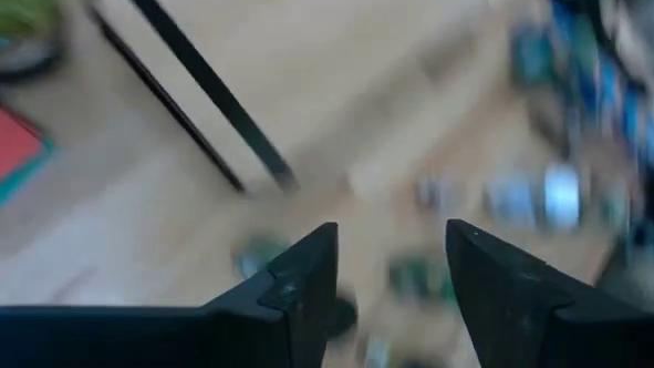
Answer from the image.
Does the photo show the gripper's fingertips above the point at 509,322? yes
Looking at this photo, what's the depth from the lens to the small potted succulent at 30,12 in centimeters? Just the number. 24.3
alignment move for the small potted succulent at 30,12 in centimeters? left 23.3, up 7.4
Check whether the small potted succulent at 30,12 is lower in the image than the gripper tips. no
